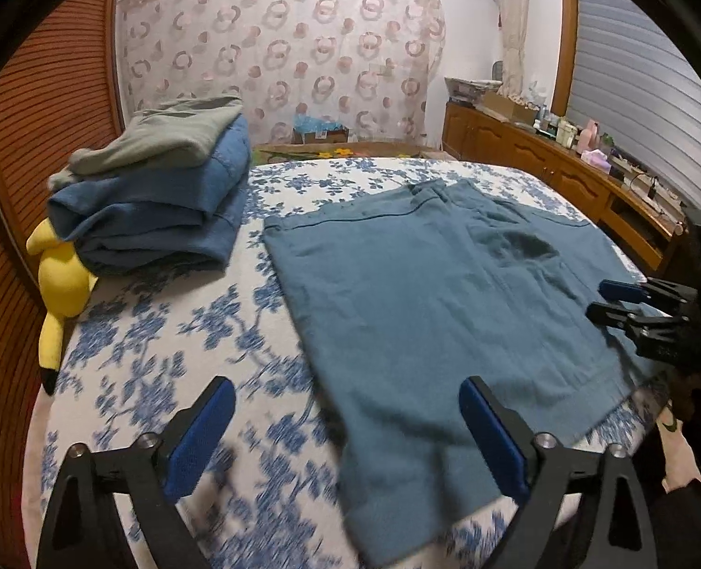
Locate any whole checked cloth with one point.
I can't find the whole checked cloth in this picture.
What is the depth value of pixel (357, 464)?
Close to 10.8 cm.
How far is pixel (96, 268) from where the picture was taken?
Depth: 17.8 cm.
Point to a wooden cabinet.
(564, 174)
